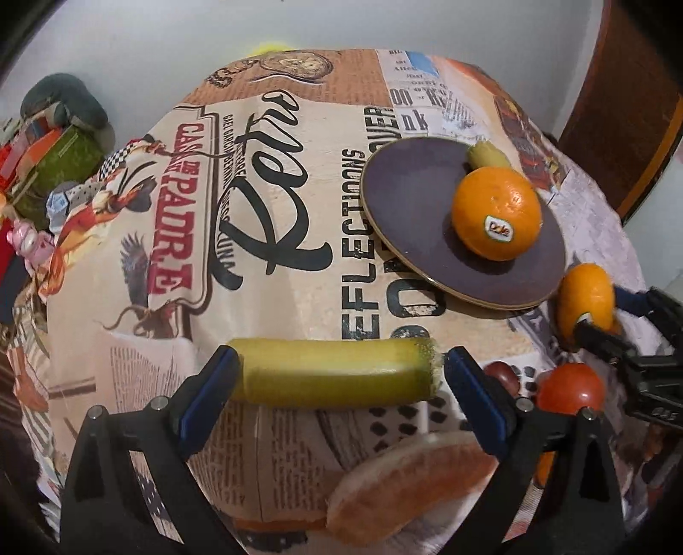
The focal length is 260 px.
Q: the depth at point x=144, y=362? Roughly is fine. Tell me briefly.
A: It's roughly 144 mm from the lens.
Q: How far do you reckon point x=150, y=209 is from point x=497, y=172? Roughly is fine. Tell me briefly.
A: Somewhere around 274 mm.
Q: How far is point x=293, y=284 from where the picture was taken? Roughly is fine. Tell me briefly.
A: About 171 mm from the camera.
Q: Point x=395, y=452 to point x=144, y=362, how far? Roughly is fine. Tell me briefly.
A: Straight line: 176 mm.
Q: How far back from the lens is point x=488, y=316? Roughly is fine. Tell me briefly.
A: 159 mm or so.
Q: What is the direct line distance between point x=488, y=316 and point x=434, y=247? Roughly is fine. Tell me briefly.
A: 64 mm or so.
